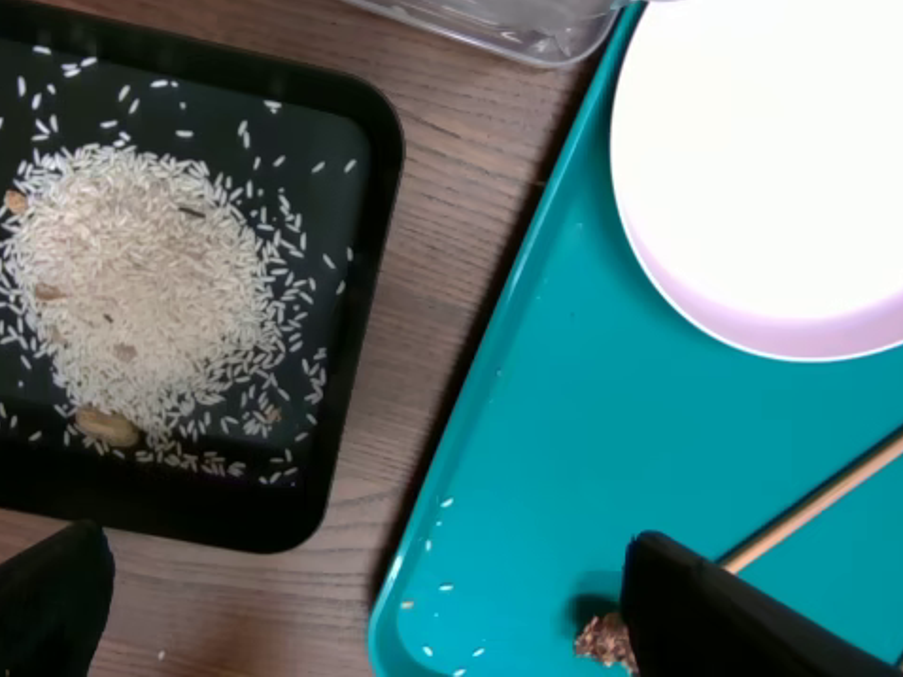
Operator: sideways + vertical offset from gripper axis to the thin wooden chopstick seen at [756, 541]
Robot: Go 7.4 inches to the right and 5.8 inches down.
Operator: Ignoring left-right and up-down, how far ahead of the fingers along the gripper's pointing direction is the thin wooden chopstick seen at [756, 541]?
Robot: It's 6.0 inches.
